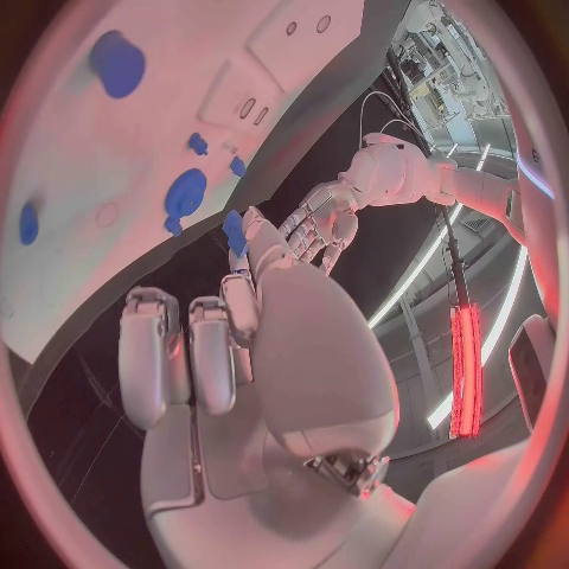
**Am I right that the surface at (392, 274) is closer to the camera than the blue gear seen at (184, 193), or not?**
no

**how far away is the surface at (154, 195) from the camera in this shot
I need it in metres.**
0.131 metres

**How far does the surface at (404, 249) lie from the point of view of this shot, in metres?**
1.063 metres

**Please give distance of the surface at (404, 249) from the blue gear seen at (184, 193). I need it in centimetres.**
146.4 centimetres

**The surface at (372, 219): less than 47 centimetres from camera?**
no

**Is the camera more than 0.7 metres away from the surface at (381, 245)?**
yes

